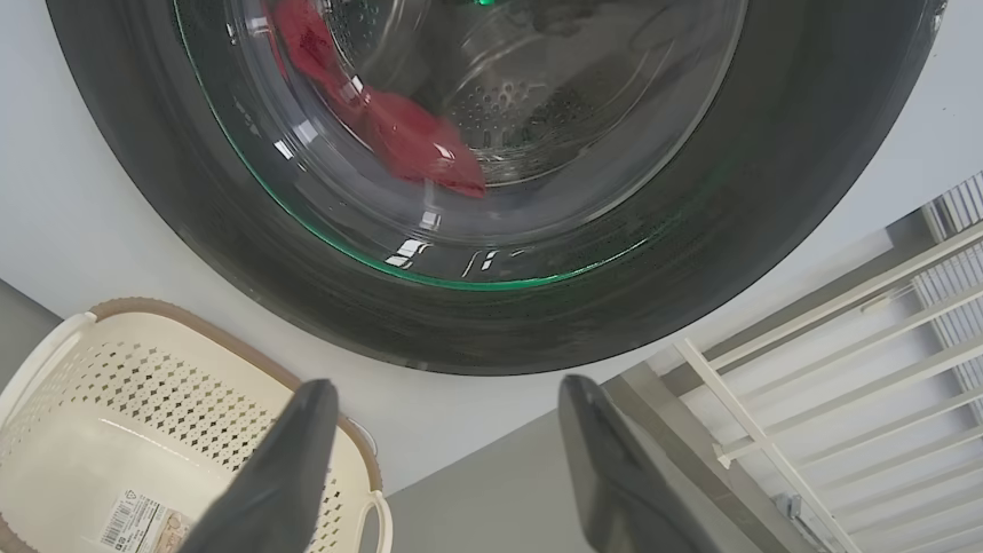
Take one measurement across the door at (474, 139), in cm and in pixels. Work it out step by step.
Real size ~ 48.3 cm
Opposite edges: (105, 139), (882, 139)
Apparent size = 882 - 105 = 777 px
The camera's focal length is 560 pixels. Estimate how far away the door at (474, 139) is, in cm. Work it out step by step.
Depth = focal length * real size / apparent size = 560 * 48.3 / 777 = 34.8 cm
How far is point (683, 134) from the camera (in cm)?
36.1
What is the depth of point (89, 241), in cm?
46.0
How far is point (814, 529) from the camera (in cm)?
216.4
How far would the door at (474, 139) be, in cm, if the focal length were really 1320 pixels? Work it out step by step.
Depth = focal length * real size / apparent size = 1320 * 48.3 / 777 = 82.1 cm
